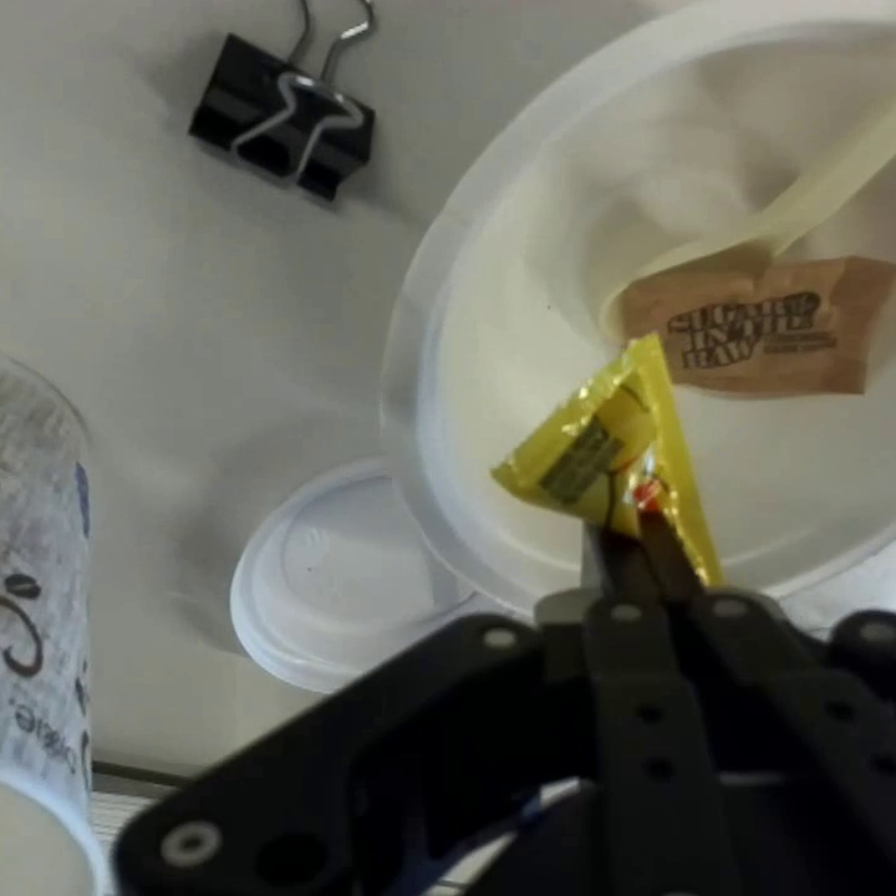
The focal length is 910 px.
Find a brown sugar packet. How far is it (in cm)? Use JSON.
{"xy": [773, 330], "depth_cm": 22.5}
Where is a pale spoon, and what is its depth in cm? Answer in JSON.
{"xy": [891, 143], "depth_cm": 16.6}
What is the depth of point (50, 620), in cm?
16.4
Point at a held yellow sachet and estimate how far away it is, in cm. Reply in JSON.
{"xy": [591, 454], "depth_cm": 15.5}
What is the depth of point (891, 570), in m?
0.335
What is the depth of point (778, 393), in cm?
24.7
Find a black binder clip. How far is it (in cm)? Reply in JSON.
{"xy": [280, 132], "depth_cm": 18.5}
